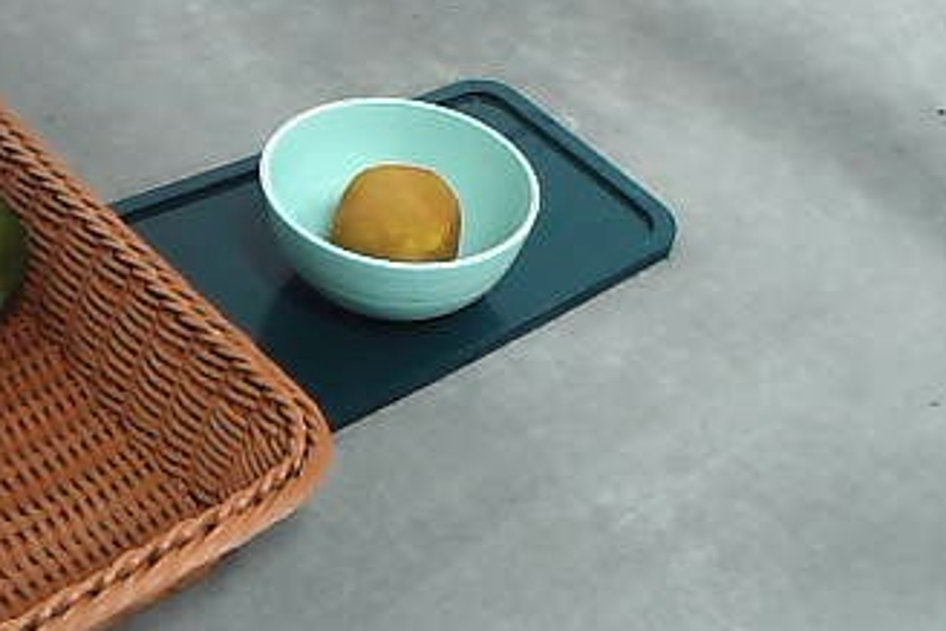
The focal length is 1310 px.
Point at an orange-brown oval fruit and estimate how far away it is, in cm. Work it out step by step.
Location: (396, 214)
Opposite edges: (336, 213), (460, 213)
Apparent span = 460 - 336 = 124 px
Physical span: about 5.4 cm
Depth = focal length * physical span / apparent span = 1310 * 5.4 / 124 = 57.0 cm
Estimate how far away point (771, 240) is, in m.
0.686
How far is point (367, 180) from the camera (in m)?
0.579
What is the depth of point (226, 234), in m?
0.605
